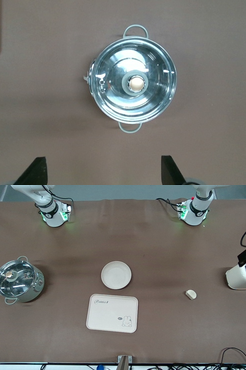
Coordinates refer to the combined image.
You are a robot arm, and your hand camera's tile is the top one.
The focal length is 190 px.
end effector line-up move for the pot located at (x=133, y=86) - 2 in to the right, then 1 in up
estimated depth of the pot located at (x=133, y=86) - 19 in
